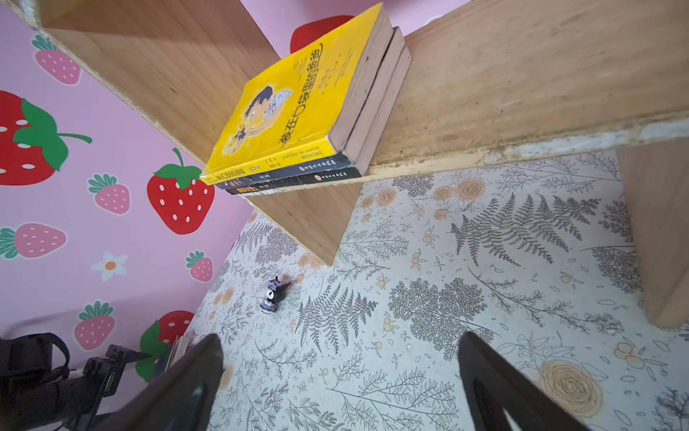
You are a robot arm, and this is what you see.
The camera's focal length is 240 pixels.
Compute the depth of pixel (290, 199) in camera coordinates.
About 380 mm.
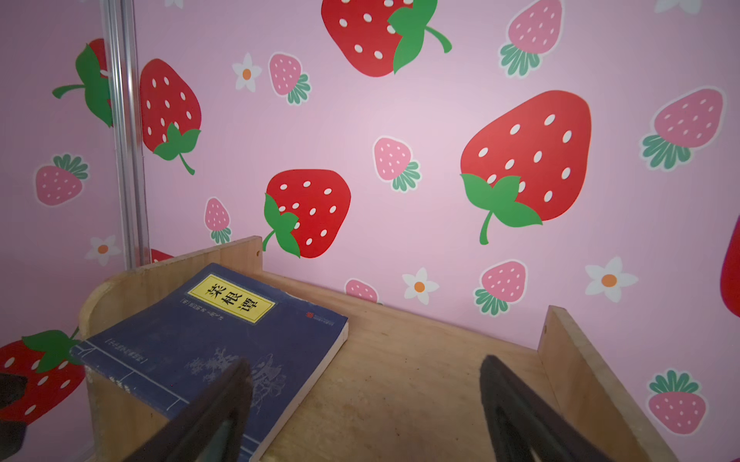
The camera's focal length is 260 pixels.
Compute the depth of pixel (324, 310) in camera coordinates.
About 262 mm.
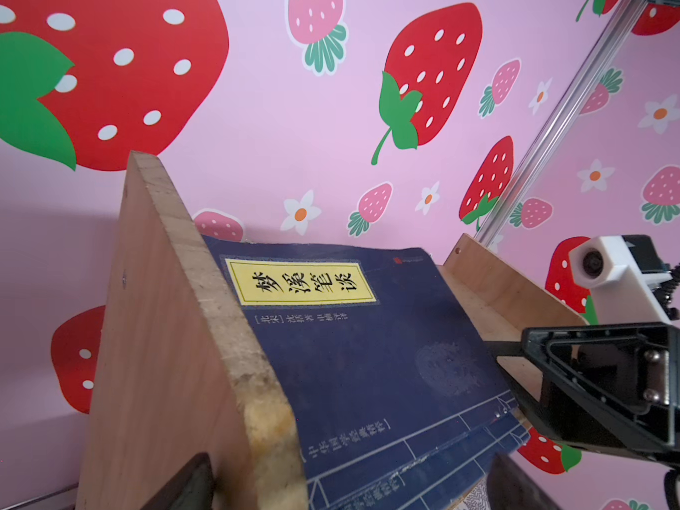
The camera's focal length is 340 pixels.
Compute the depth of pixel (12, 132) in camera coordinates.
About 261 mm.
